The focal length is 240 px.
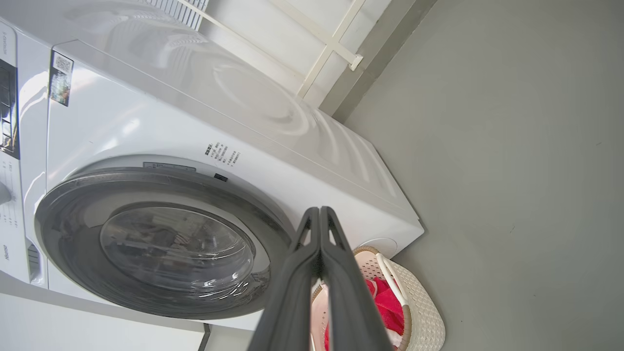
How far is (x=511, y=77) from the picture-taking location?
51.0 centimetres

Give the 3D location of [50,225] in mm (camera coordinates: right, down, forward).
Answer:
(-412, 81, 358)

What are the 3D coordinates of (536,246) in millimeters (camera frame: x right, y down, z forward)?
(351, 113, 360)

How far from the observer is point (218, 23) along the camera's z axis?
102.3 cm

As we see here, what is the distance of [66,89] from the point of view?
0.957ft

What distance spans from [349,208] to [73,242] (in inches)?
19.72

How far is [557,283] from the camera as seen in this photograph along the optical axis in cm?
32.0

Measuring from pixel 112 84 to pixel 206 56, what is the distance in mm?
283

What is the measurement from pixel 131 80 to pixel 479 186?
2.047ft

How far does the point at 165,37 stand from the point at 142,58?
16.4 centimetres

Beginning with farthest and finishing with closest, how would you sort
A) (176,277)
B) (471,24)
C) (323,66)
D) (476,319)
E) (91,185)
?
(323,66)
(471,24)
(176,277)
(476,319)
(91,185)

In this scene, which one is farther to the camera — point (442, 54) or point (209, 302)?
point (442, 54)

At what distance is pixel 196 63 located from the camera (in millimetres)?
476

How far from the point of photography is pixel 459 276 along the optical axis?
1.456ft

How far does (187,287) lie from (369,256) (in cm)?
43.4

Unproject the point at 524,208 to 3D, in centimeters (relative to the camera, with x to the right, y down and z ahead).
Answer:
(36.2, 5.9, 39.6)

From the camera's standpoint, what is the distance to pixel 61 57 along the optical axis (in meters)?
0.273

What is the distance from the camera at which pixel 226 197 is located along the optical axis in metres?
0.365

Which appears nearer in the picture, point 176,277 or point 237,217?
point 237,217

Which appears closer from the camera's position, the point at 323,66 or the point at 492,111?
the point at 492,111

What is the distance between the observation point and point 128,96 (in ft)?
1.004

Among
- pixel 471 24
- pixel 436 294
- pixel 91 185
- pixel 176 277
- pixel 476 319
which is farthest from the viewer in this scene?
pixel 471 24

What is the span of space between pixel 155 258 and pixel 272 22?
1020 millimetres
